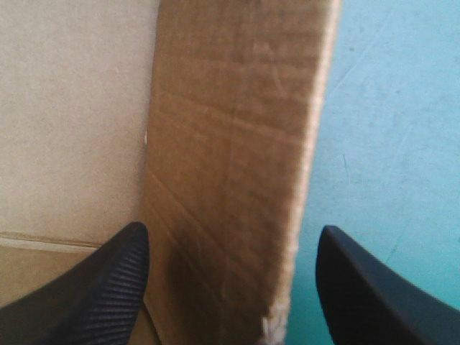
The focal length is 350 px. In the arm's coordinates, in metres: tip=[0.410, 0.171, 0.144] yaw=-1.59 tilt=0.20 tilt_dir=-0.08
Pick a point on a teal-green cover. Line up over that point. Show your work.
Teal-green cover: pixel (395, 108)
Spot straight below the gripper: (230, 204)
Offset right in the picture: about 0.077 m
Offset up in the picture: about 0.048 m
Picture right, in the arm's axes = (cos(yaw), sin(yaw)) = (cos(-1.59), sin(-1.59)) = (-0.019, -1.000)
Picture up, in the arm's axes = (-sin(yaw), cos(yaw)) = (1.000, -0.019)
Move = offset right * picture right + offset up * picture up = 0.077 * (-0.019, -1.000) + 0.048 * (1.000, -0.019) = (0.047, -0.078) m
New position = tip + move = (0.410, 0.171) + (0.047, -0.078) = (0.457, 0.093) m
Length of the move = sqrt(0.047^2 + (-0.078)^2) = 0.091 m
Lined up to begin with (within 0.02 m)? 0.091 >= 0.02, so no
